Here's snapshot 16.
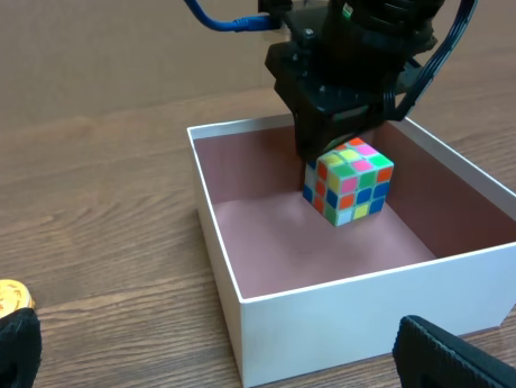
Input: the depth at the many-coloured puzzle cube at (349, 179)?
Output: 32.5 cm
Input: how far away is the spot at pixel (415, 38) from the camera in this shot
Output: 20.9 cm
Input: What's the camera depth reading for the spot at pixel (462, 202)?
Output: 29.0 cm
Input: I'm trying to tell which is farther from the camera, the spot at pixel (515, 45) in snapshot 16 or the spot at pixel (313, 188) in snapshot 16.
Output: the spot at pixel (515, 45) in snapshot 16
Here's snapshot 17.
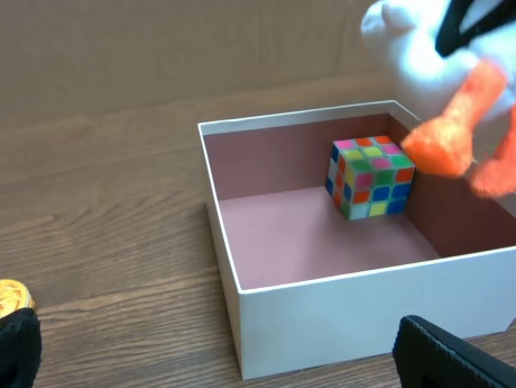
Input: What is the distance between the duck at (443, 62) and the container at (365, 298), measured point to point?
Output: 13.2 cm
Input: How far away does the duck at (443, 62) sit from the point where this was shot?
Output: 20.5 cm
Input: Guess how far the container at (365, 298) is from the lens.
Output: 20.0 cm
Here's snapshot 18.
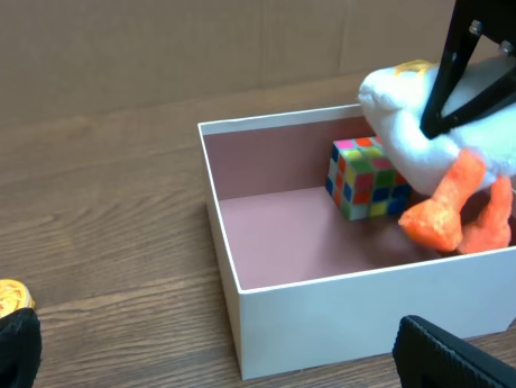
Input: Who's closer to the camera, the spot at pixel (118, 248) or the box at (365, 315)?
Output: the box at (365, 315)
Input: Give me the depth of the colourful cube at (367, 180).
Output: 33.4 cm
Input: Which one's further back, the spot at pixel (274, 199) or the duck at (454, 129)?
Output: the spot at pixel (274, 199)
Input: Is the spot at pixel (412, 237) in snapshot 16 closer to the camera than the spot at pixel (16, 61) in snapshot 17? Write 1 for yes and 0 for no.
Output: 1
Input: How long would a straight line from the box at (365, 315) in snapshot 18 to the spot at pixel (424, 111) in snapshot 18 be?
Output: 12.6 cm
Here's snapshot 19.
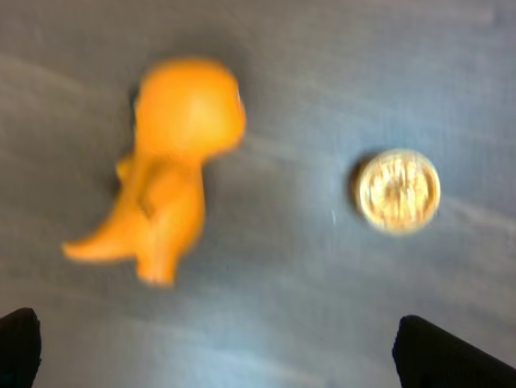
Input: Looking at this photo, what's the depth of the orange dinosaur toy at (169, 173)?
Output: 22.4 cm
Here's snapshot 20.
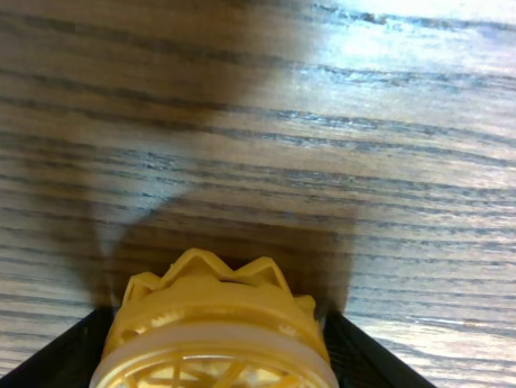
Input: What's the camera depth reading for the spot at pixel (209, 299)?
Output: 6.9 cm
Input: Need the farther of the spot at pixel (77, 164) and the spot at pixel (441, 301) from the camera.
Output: the spot at pixel (441, 301)
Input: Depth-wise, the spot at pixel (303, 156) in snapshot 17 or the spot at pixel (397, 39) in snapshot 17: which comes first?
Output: the spot at pixel (397, 39) in snapshot 17
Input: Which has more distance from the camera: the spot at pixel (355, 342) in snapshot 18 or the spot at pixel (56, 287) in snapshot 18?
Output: the spot at pixel (56, 287) in snapshot 18
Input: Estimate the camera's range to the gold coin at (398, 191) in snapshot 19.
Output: 24.5 cm
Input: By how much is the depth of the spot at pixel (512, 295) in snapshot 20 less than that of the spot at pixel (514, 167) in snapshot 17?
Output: 10.9 cm
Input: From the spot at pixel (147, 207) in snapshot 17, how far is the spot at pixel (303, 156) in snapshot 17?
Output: 16.7 cm
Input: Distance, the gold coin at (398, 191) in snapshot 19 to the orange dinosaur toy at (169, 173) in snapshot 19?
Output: 14.8 cm
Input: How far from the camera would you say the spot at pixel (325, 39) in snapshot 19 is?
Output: 25.5 cm
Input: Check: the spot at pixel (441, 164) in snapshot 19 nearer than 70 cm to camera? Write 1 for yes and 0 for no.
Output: 1
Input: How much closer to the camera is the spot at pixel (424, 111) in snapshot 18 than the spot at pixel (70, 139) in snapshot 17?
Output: 25.6 cm
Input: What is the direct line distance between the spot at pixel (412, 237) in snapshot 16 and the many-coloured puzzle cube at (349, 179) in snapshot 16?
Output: 8.1 cm
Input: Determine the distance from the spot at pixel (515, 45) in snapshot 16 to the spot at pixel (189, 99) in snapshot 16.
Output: 65.1 cm
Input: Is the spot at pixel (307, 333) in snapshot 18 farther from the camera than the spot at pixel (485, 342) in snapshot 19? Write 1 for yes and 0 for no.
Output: 0
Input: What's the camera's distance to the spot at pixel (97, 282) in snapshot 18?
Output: 29.1 cm
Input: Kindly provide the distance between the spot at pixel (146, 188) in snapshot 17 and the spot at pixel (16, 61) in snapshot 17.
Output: 28.0 cm
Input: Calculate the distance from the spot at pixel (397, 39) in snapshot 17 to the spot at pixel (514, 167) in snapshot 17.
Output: 9.3 cm
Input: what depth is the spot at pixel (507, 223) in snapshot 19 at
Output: 27.3 cm
